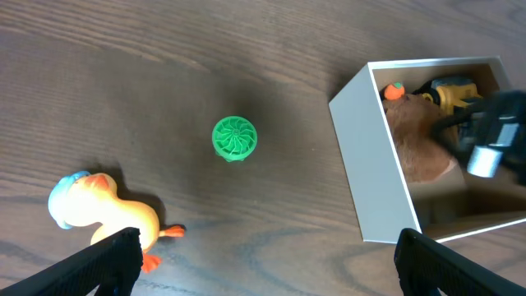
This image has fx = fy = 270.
1. Could a parallel gripper set to 0.031 meters close around the green round toy @ (234,136)?
No.
2. The green round toy @ (234,136) vs the box, which is nearer the lens?
green round toy
3. In this picture, how far from the camera is the yellow duck toy @ (85,202) in metres?
0.241
